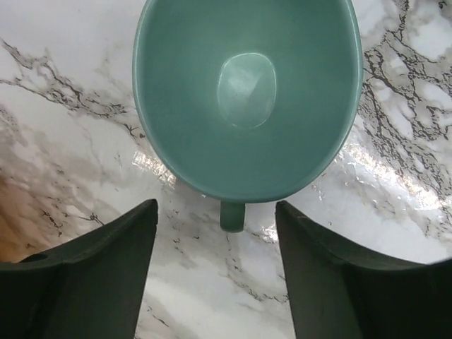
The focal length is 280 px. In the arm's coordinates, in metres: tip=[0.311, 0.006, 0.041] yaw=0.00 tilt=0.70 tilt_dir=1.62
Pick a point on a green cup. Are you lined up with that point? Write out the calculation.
Green cup: at (247, 85)
Where the gripper would land, going straight down: (216, 207)
Gap right in the picture ~ 0.017 m
Gap up in the picture ~ 0.066 m
Picture right, in the arm's axes = (cos(yaw), sin(yaw)) = (cos(0.00), sin(0.00)) = (1.000, 0.000)
Picture up, in the arm's axes = (-sin(yaw), cos(yaw)) = (0.000, 1.000)
Move = gap right * picture right + gap up * picture up = 0.017 * (1.000, 0.000) + 0.066 * (0.000, 1.000) = (0.017, 0.066) m
Goal = tip + move = (0.311, 0.006) + (0.017, 0.066) = (0.328, 0.072) m
Distance to move = sqrt(0.017**2 + 0.066**2) = 0.068 m
Lined up (within 0.02 m)? 0.068 >= 0.02, so no
